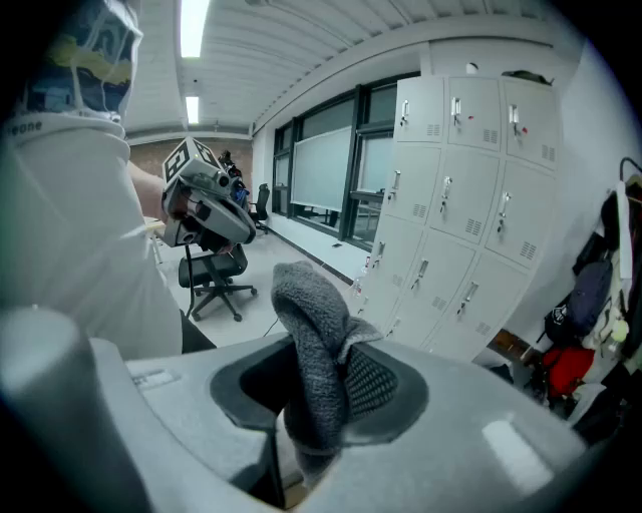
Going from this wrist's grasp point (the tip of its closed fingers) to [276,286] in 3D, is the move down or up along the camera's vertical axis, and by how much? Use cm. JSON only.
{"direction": "up", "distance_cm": 3.4}

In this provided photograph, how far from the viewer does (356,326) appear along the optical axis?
0.091 meters

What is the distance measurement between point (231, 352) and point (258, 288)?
1.698 meters

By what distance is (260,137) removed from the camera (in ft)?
11.225

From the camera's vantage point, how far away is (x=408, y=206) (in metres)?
0.761

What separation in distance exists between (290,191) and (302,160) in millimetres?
749

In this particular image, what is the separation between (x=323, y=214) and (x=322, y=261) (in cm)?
126.2

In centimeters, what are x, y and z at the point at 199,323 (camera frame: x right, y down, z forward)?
(-105.9, 57.5, 104.3)

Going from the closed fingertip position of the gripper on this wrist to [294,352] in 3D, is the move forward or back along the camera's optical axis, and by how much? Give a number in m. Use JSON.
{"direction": "back", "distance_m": 0.021}

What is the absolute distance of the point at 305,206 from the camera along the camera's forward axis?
3.350m

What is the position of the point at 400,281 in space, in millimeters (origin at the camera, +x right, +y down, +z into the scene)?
(500, 152, 885)

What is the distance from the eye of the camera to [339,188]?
2.201 meters

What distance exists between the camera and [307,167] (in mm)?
2695

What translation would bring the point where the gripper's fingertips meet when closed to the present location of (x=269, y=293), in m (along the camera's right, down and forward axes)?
(-0.547, 0.333, 1.441)

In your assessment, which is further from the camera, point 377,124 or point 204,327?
point 377,124

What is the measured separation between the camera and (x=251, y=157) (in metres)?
3.903

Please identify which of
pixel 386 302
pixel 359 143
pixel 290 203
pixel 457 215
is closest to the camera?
pixel 457 215

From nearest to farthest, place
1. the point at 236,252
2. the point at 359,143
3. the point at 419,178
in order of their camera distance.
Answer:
the point at 419,178
the point at 236,252
the point at 359,143

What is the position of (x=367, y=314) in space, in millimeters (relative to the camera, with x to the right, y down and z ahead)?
(371, 459, 1146)

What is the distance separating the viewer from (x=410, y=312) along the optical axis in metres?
0.856

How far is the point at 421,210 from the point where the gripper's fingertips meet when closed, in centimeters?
86.7

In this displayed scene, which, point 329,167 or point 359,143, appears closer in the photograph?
point 359,143

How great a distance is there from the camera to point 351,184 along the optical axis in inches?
74.37

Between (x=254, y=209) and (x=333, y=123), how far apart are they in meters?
2.611

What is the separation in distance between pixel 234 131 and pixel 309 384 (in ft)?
18.480

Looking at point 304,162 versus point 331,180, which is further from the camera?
point 304,162

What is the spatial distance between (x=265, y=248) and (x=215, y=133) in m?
3.911
